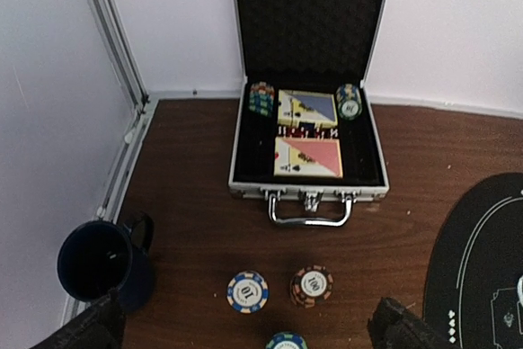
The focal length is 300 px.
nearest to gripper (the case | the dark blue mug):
dark blue mug
